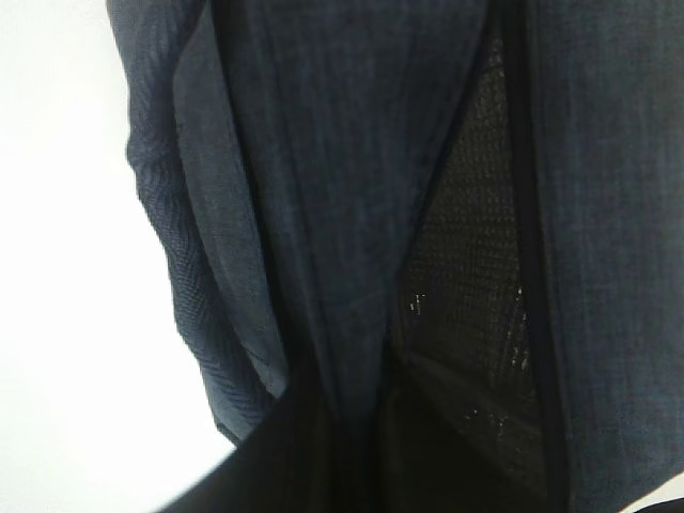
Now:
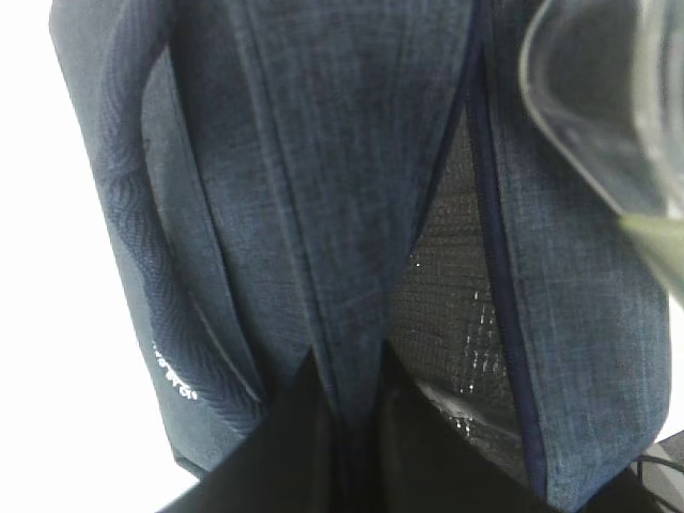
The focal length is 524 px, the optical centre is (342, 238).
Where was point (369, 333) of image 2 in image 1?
moved
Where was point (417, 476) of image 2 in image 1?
on the gripper
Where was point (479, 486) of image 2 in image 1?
on the gripper
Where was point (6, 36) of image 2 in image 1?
out of view
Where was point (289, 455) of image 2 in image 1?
on the gripper
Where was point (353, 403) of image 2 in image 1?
on the gripper
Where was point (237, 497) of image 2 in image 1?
on the gripper
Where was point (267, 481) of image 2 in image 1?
on the gripper
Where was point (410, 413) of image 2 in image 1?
on the gripper
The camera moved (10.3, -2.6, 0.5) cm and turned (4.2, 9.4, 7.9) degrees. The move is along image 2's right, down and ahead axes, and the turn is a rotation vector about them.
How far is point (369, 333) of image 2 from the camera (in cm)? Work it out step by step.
Same point in image 1: it moved, so can't triangulate
Depth by eye: about 8.9 cm
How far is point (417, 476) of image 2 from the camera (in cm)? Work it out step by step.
Same point in image 1: it moves with the camera, so can't triangulate
Depth by eye: about 6.9 cm
